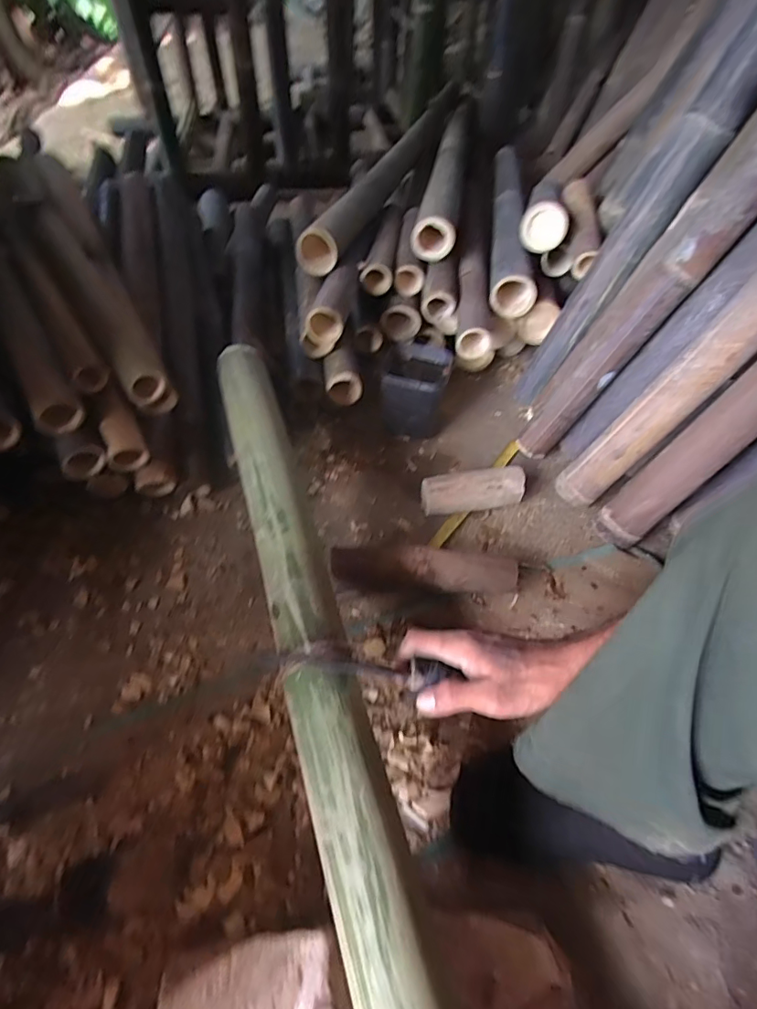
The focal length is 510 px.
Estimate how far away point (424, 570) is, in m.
0.673
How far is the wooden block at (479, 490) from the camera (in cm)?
79.8
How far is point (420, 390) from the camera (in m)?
0.846
